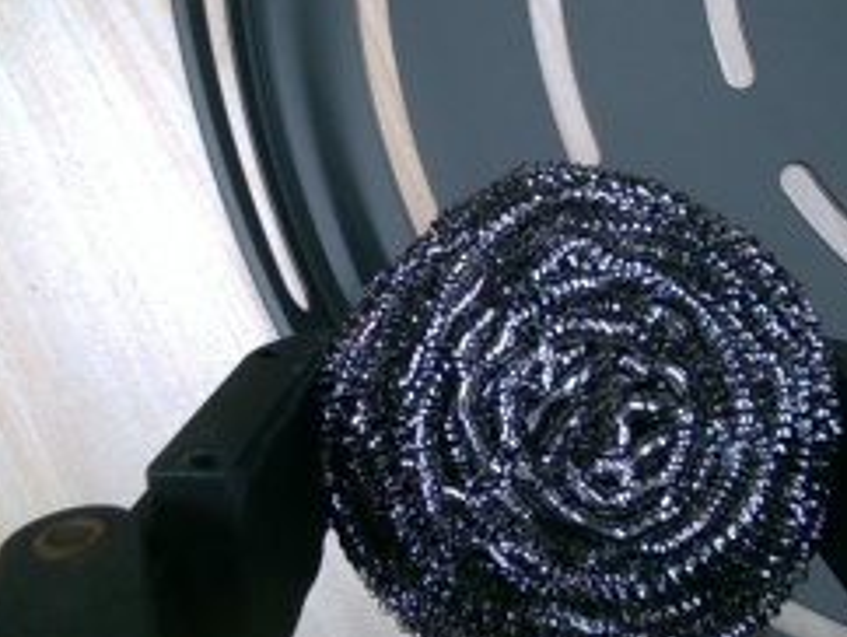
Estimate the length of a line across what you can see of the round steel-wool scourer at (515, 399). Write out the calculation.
True size ≈ 4.9 cm
Edges: (359, 310), (806, 566)
Apparent size = √((806 - 359)² + (566 - 310)²) = 515 px
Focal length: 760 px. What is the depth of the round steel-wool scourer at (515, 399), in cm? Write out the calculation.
Depth = focal length · true size / apparent size = 760 · 4.9 / 515 = 7.2 cm
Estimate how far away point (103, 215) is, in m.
0.18
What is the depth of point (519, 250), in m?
0.07
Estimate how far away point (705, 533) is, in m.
0.07
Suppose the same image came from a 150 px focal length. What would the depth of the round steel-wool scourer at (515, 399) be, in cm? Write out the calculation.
Depth = focal length · true size / apparent size = 150 · 4.9 / 515 = 1.4 cm
